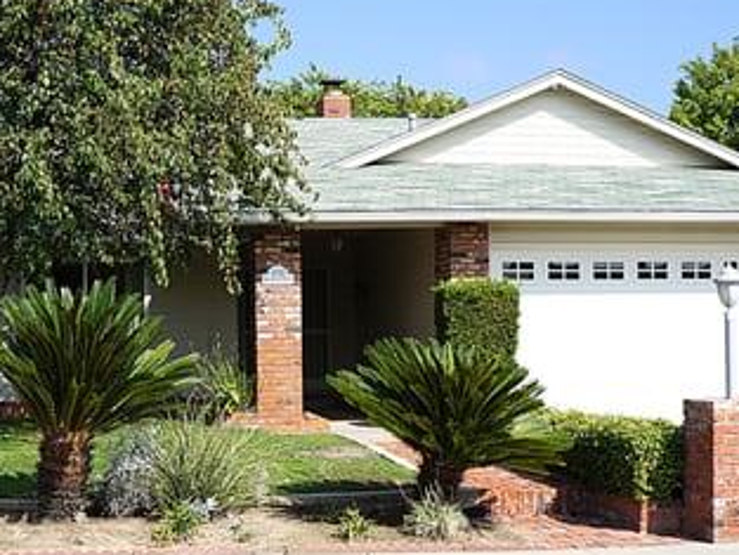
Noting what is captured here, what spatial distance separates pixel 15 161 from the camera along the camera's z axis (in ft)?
44.5

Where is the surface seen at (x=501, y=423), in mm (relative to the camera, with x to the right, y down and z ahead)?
(1030, 1140, 11289)

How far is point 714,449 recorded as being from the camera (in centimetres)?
1131

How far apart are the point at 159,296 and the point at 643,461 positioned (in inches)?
418

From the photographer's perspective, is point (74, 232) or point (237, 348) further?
point (237, 348)

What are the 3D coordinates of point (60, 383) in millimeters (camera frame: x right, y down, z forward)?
(-2358, 810, 11140)

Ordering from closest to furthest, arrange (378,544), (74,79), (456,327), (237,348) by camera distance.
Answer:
(378,544) < (74,79) < (456,327) < (237,348)

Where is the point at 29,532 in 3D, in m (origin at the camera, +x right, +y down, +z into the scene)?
(-2.60, 1.95, 11.16)

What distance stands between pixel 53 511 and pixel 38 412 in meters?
0.82

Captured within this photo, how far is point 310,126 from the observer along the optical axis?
26084mm

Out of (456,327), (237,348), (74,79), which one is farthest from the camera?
(237,348)

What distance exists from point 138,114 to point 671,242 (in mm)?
8583

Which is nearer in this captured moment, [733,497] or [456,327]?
[733,497]

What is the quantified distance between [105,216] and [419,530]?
5.38 meters

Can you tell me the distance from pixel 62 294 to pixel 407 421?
9.46ft

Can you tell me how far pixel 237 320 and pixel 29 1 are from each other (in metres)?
8.48

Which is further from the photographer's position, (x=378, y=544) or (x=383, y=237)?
(x=383, y=237)

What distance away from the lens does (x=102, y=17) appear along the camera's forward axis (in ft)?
46.0

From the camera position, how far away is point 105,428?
11430mm

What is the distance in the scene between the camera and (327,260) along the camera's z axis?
24.5m

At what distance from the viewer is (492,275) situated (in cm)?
1903

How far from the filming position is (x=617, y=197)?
766 inches

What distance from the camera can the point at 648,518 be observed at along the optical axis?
1175 cm
